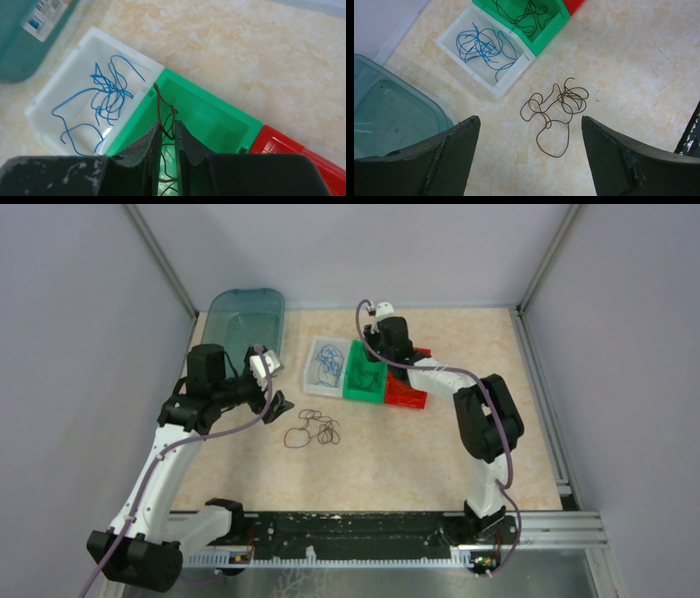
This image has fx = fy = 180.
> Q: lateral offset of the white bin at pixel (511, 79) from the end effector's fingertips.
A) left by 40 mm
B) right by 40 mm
A
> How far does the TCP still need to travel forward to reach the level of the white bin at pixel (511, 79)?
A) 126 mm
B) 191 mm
B
